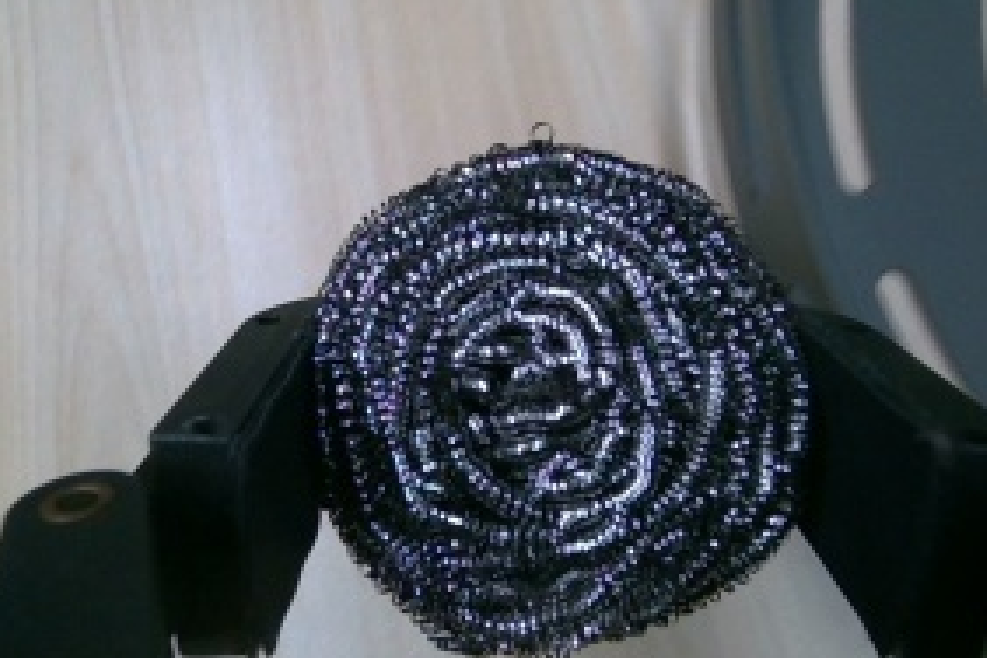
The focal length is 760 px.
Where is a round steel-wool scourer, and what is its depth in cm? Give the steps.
Position in the image: (561, 372)
Opposite edges: (543, 144), (582, 646)
Span in pixels = √((582 - 543)² + (646 - 144)²) = 504 px
Physical span ≈ 4.9 cm
Depth = focal length × physical span / span in pixels = 760 × 4.9 / 504 = 7.4 cm
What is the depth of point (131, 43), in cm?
20.7
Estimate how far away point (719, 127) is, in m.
0.190
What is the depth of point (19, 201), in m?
0.202
